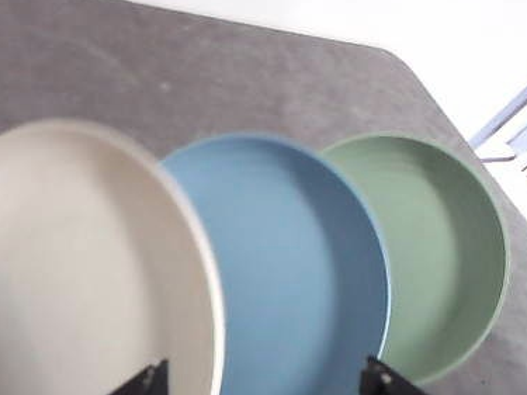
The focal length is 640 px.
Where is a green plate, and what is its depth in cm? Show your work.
Location: (434, 211)
Edge pixels: (397, 135), (463, 360)
Size in the image = sqrt((463 - 397)^2 + (360 - 135)^2) = 234 px
Real size: about 17.7 cm
Depth = focal length * real size / size in the image = 640 * 17.7 / 234 = 48.4 cm
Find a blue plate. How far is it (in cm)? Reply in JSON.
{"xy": [298, 249], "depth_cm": 39.5}
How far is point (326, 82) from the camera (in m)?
0.881
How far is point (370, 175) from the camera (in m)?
0.519
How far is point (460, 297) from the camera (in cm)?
48.3
